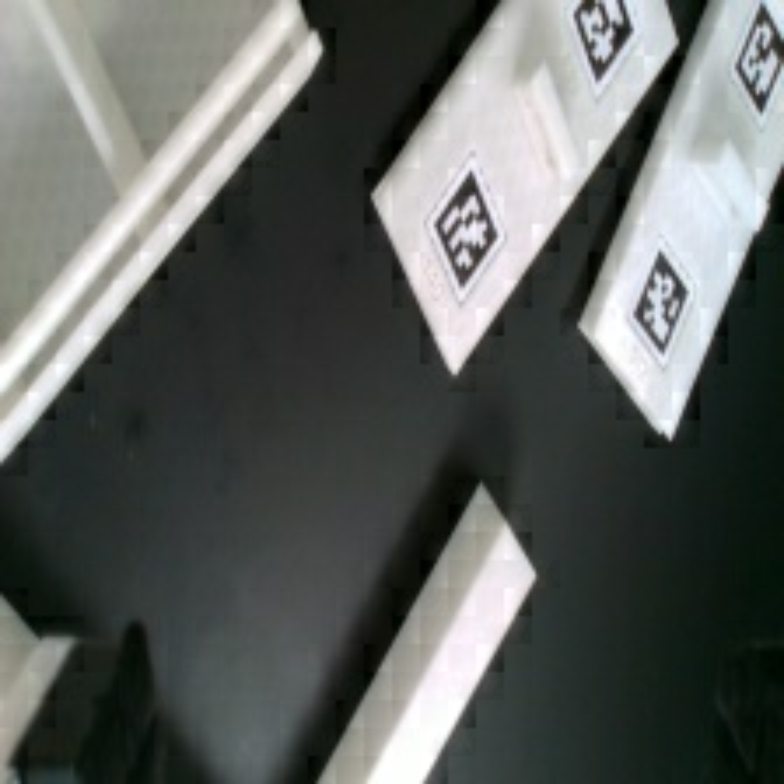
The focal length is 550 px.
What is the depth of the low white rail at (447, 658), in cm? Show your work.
Actual size ≈ 3.8 cm
Endpoints: (400, 633), (480, 677)
Apparent size = √((480 − 400)² + (677 − 633)²) = 91 px
Depth = focal length × actual size / apparent size = 550 × 3.8 / 91 = 23.0 cm
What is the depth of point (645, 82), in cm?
23.5
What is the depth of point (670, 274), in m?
0.249
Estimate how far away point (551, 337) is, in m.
0.255
